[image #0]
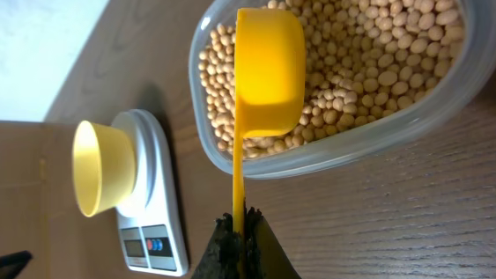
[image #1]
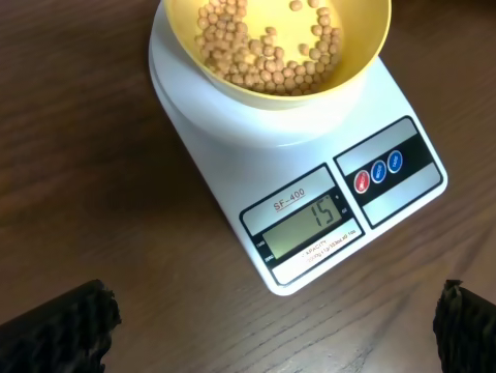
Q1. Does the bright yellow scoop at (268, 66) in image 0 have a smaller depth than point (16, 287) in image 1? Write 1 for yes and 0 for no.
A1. 1

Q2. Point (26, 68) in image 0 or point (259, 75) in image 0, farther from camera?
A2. point (26, 68) in image 0

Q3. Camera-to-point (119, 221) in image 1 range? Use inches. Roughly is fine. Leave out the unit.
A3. 9

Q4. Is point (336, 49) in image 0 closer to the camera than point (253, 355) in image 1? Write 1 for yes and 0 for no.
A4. 1

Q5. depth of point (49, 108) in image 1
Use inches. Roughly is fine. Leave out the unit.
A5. 10

